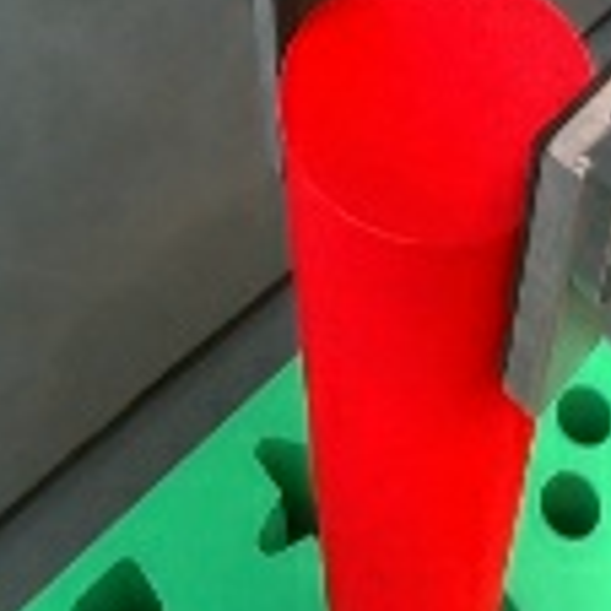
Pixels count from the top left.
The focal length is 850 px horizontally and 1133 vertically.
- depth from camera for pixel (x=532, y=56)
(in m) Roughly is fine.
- 0.14 meters
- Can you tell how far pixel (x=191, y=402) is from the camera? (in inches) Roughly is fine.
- 16 inches
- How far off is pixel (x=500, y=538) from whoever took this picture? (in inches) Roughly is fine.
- 7 inches
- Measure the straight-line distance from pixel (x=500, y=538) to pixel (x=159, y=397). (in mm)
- 246 millimeters
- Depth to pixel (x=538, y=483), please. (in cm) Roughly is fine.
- 31 centimeters
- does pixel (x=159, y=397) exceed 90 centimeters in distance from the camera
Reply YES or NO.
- NO
